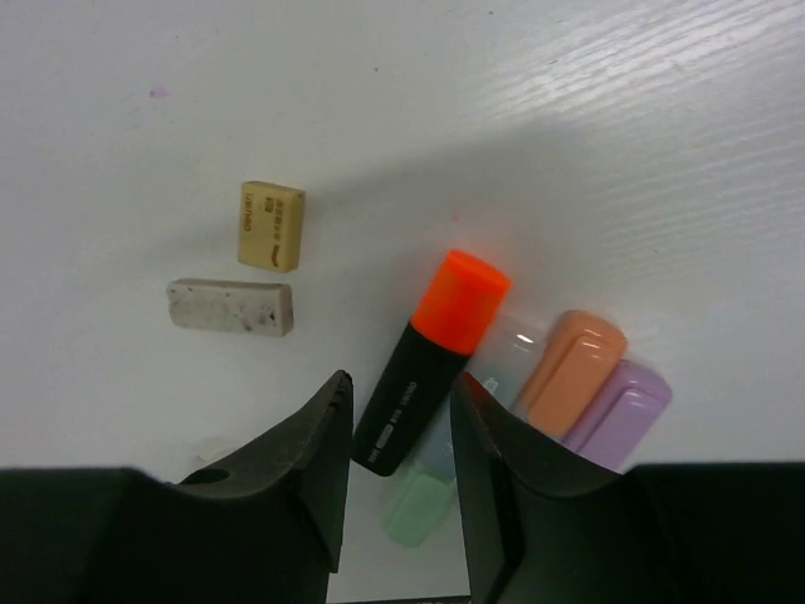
gap fingertips the beige eraser at <272, 208> (centimetres) = 8
the stubby black highlighter at <440, 339> or the orange highlighter at <585, 346> closer to end-of-arm tool = stubby black highlighter
